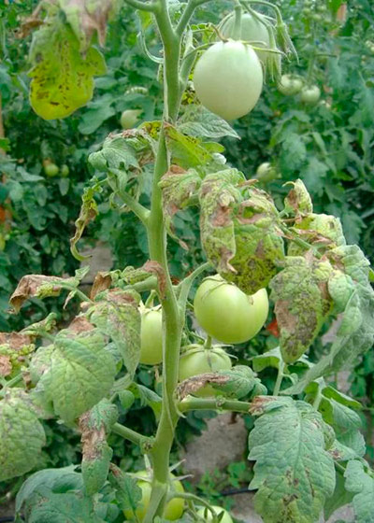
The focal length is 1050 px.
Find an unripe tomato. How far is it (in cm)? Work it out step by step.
Location: (228, 79)
Endpoints: (228, 41), (229, 119)
Apparent size = sqrt((229 - 228)^2 + (119 - 41)^2) = 78 px
Real size: about 6.0 cm
Depth = focal length * real size / apparent size = 1050 * 6.0 / 78 = 80.8 cm
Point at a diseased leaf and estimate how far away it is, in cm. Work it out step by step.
Location: (239, 230)
Endpoints: (219, 172), (259, 288)
Apparent size = sqrt((259 - 219)^2 + (288 - 172)^2) = 123 px
Real size: about 8.9 cm
Depth = focal length * real size / apparent size = 1050 * 8.9 / 123 = 76.0 cm
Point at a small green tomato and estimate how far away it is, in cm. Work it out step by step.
Location: (229, 310)
Endpoints: (194, 296), (263, 324)
Apparent size = sqrt((263 - 194)^2 + (324 - 296)^2) = 74 px
Real size: about 6.6 cm
Depth = focal length * real size / apparent size = 1050 * 6.6 / 74 = 93.6 cm
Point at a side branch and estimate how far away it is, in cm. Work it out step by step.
Location: (213, 404)
Endpoints: (178, 403), (250, 405)
Apparent size = sqrt((250 - 178)^2 + (405 - 403)^2) = 72 px
Real size: about 6.4 cm
Depth = focal length * real size / apparent size = 1050 * 6.4 / 72 = 93.3 cm
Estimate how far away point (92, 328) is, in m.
0.813
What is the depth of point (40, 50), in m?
0.724
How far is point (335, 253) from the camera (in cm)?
83.0
